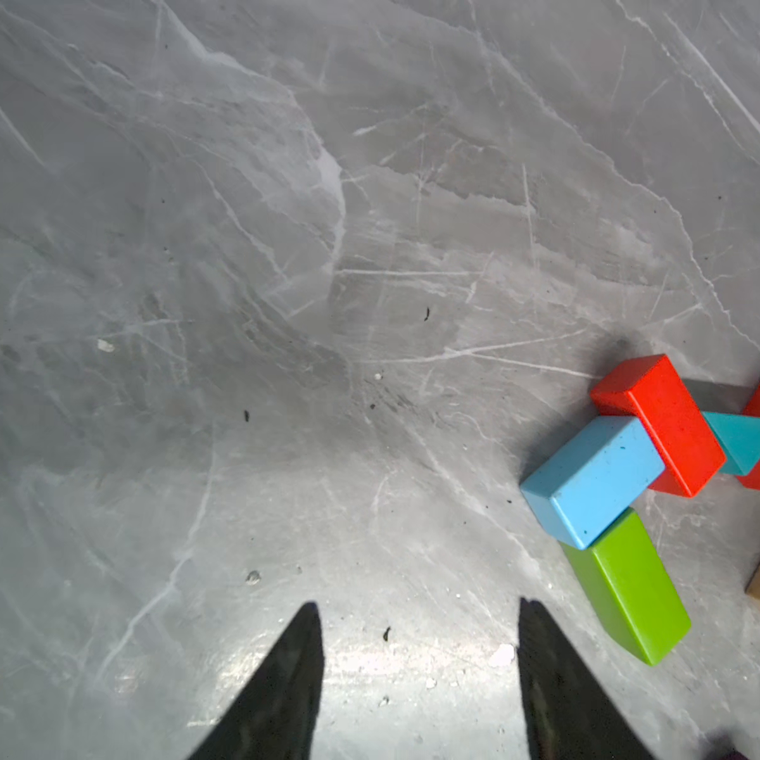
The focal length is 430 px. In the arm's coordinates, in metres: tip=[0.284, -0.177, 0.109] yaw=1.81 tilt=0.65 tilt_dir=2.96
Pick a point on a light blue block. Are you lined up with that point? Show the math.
Light blue block: pixel (607, 465)
Going straight down, the gripper lands at: (371, 530)
Error right in the picture: about 0.100 m
Error up in the picture: about 0.025 m
Picture right, in the arm's axes = (cos(yaw), sin(yaw)) = (cos(1.81), sin(1.81)) = (-0.237, 0.972)
Picture up, in the arm's axes = (-sin(yaw), cos(yaw)) = (-0.972, -0.237)
Move = error right * picture right + error up * picture up = 0.100 * (-0.237, 0.972) + 0.025 * (-0.972, -0.237) = (-0.048, 0.091) m
Target = tip + move = (0.284, -0.177) + (-0.048, 0.091) = (0.236, -0.086) m
Length of the move = sqrt((-0.048)^2 + 0.091^2) = 0.103 m
Lined up (within 0.02 m)? 0.103 >= 0.02, so no
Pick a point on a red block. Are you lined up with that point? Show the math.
Red block: pixel (641, 391)
Going straight down, the gripper lands at: (371, 530)
Error right in the picture: about 0.119 m
Error up in the picture: about 0.056 m
Picture right, in the arm's axes = (cos(yaw), sin(yaw)) = (cos(1.81), sin(1.81)) = (-0.237, 0.972)
Picture up, in the arm's axes = (-sin(yaw), cos(yaw)) = (-0.972, -0.237)
Move = error right * picture right + error up * picture up = 0.119 * (-0.237, 0.972) + 0.056 * (-0.972, -0.237) = (-0.083, 0.102) m
Target = tip + move = (0.284, -0.177) + (-0.083, 0.102) = (0.201, -0.075) m
Length of the move = sqrt((-0.083)^2 + 0.102^2) = 0.132 m
Lined up (within 0.02 m)? 0.132 >= 0.02, so no
